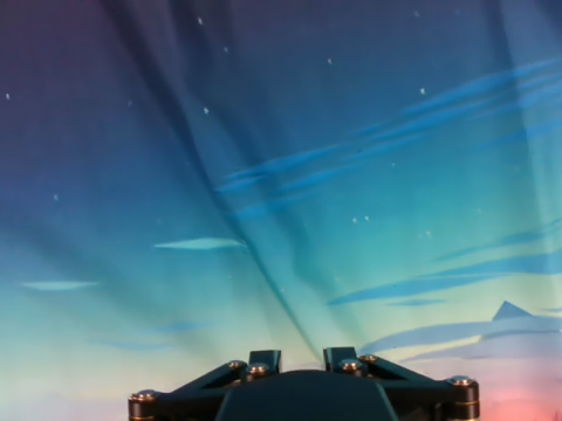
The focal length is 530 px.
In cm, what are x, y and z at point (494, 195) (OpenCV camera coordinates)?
(14.2, -1.0, 34.5)

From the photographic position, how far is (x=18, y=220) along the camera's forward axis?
35.3 cm

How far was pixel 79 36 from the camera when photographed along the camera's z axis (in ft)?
1.12

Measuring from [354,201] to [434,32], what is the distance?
12.0 centimetres

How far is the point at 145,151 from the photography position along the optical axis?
13.66 inches

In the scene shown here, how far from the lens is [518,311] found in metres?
0.35

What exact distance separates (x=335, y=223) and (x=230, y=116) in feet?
0.32

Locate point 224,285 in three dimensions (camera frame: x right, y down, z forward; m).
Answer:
(-0.038, 0.050, 0.355)

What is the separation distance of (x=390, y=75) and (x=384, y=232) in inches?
4.02

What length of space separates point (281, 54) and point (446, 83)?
4.26 inches

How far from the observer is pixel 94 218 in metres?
0.35

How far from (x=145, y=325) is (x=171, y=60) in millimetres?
174

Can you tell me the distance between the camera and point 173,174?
34.8cm

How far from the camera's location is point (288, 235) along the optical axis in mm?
351

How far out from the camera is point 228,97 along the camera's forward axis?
34.3 cm

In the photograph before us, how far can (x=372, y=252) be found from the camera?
0.35 metres

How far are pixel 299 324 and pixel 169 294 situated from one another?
8.9cm

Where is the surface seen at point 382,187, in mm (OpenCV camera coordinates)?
(67, -15, 347)
